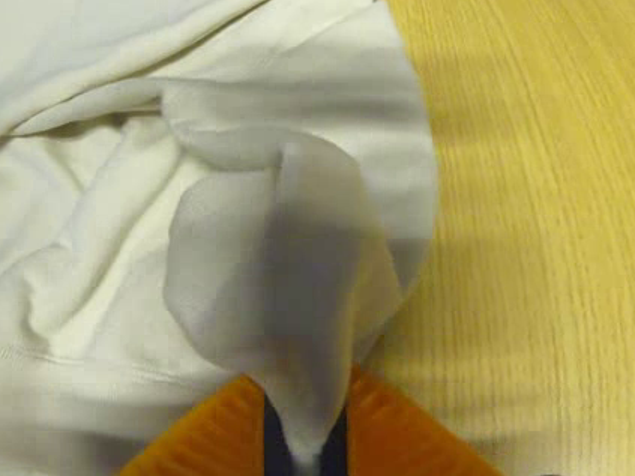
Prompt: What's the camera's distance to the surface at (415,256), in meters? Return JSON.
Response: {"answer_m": 0.174}

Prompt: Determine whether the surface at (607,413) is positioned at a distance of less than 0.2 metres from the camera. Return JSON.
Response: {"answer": true}

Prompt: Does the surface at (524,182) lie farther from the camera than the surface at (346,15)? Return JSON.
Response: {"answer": false}

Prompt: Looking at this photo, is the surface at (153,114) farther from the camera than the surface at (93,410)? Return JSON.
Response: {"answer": true}

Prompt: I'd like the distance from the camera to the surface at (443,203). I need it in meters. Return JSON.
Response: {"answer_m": 0.187}

